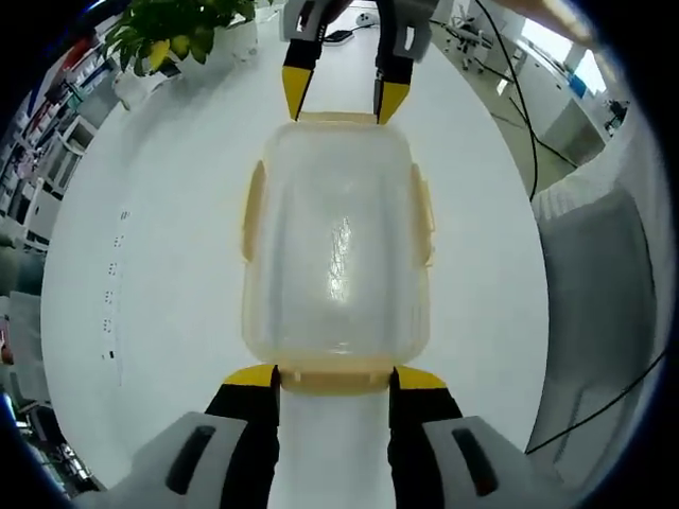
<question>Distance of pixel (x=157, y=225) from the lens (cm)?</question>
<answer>Around 21.6 centimeters.</answer>
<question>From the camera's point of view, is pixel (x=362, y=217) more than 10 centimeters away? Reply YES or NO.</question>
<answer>YES</answer>
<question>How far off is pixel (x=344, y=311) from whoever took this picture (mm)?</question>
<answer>Somewhere near 155 millimeters.</answer>
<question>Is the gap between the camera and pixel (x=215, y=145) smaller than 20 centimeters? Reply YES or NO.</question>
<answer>NO</answer>
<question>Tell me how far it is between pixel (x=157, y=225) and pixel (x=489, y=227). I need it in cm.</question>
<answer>Just about 39.9 centimeters.</answer>
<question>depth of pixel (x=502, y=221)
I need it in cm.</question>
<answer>21.0 centimeters from the camera.</answer>
